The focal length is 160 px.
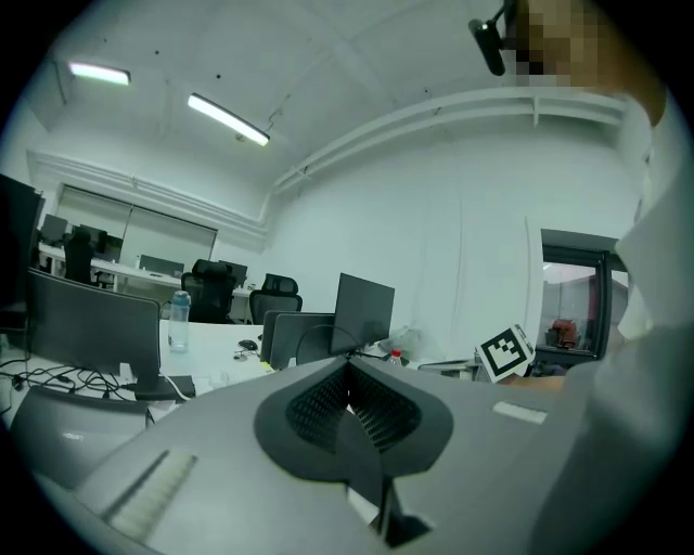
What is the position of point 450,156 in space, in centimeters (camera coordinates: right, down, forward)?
(103.7, -119.7, 123.9)

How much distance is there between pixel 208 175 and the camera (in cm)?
221.0

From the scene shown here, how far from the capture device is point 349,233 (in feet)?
6.224

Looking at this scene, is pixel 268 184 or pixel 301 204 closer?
pixel 301 204

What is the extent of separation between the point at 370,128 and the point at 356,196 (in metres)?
0.817

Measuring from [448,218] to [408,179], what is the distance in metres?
0.658

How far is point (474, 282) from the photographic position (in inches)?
39.52

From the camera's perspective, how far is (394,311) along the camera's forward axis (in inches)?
54.00

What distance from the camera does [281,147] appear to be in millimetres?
2337

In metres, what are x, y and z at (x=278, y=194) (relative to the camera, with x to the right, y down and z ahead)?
(-1.553, -1.892, 3.358)

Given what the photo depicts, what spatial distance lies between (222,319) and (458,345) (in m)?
2.200

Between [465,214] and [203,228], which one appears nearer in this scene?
[465,214]

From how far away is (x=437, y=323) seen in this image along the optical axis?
1.120 metres

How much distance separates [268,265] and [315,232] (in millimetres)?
1431

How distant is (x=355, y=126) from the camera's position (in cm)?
183.6

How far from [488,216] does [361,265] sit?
1232 mm

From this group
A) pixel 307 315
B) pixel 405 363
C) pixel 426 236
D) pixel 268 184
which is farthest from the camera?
pixel 268 184

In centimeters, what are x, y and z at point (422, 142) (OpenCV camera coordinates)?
(88.0, -155.3, 146.6)

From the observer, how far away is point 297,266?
8.034 ft

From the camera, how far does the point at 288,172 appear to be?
237.8cm

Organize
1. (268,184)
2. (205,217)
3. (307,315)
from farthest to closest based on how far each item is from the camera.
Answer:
1. (268,184)
2. (205,217)
3. (307,315)

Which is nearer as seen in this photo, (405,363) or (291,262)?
(405,363)

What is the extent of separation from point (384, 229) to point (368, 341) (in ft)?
3.746
